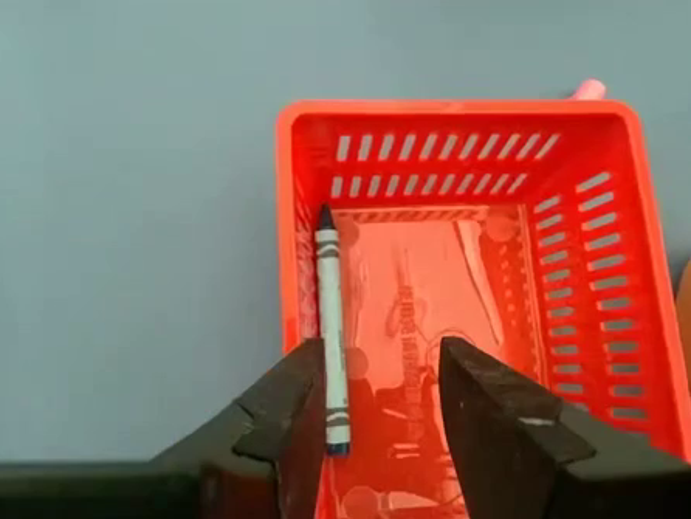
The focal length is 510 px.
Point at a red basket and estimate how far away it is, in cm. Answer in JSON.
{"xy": [589, 279], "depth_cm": 17.3}
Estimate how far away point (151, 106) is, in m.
0.202
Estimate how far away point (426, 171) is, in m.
0.180
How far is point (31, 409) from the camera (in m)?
0.179
